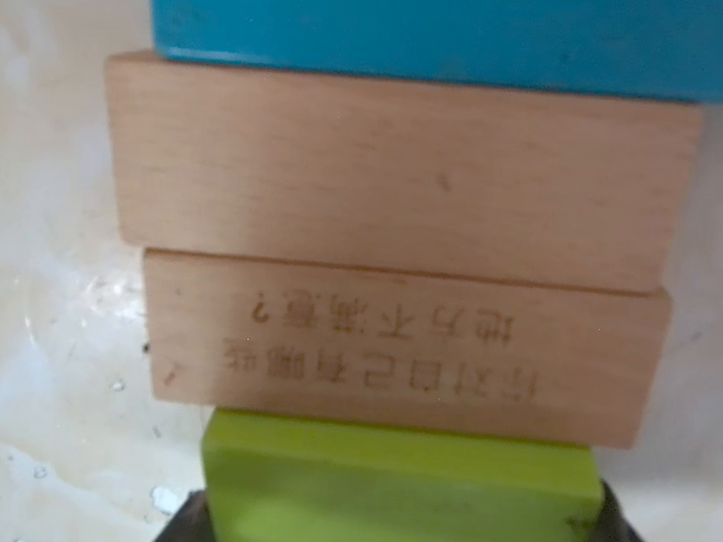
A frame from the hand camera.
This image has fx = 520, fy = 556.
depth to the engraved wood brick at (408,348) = 75mm
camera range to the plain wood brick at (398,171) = 67mm
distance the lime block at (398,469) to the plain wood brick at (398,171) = 42mm
